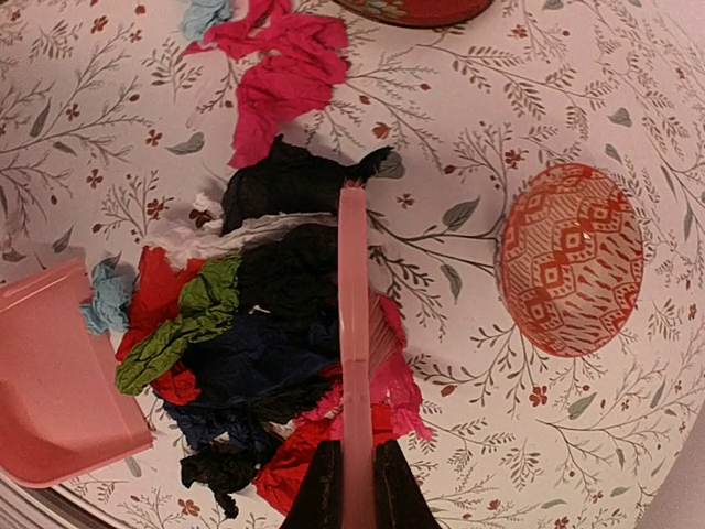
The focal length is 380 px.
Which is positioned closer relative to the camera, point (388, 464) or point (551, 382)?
point (388, 464)

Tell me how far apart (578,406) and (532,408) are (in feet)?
0.163

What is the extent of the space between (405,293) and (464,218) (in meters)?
0.064

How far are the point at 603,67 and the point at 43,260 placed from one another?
491 millimetres

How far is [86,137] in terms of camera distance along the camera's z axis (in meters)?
0.219

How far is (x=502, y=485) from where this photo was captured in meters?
0.258

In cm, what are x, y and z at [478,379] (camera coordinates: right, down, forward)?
(8.9, 8.4, 25.1)

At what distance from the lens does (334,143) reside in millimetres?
236

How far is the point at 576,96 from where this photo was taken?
0.822 ft

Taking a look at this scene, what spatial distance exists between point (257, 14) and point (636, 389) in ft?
1.451

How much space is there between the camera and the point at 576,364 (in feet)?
0.848

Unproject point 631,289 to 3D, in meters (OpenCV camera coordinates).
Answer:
(0.187, 0.018, 0.205)

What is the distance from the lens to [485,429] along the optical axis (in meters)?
0.253

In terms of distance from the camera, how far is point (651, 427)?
0.895ft

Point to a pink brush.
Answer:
(355, 321)

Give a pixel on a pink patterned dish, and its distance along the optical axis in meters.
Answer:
(573, 259), 0.241 meters

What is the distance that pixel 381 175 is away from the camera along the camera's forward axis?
239 mm

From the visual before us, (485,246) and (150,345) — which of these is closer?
(150,345)

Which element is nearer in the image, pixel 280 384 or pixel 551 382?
pixel 280 384
